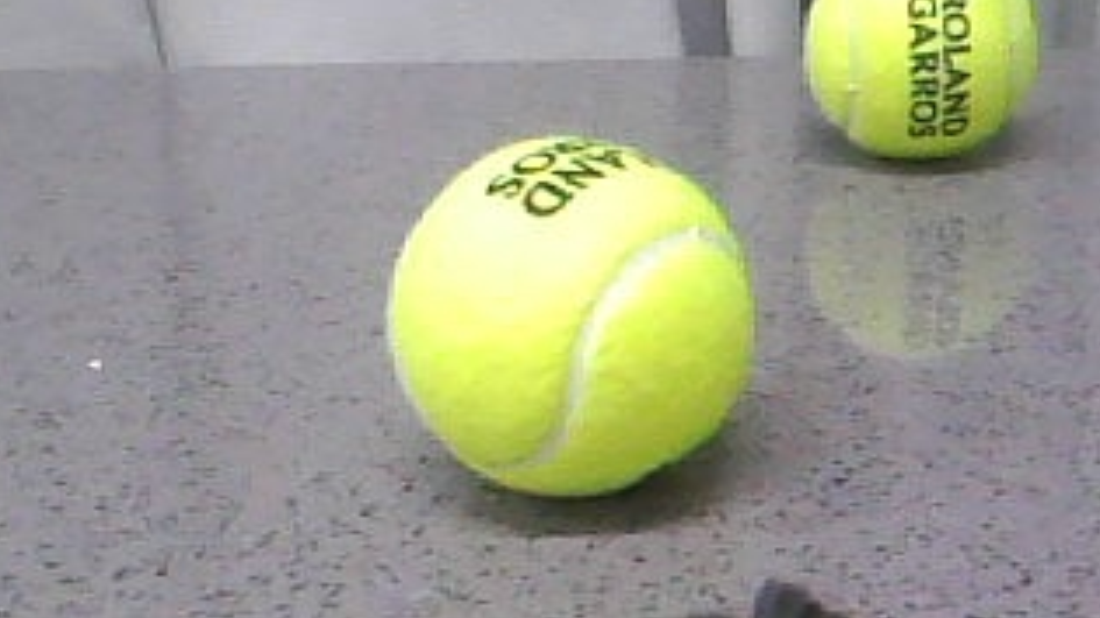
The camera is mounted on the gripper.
Edge to edge, how wide is the tennis ball at (570, 288)?
=> 6.7 centimeters.
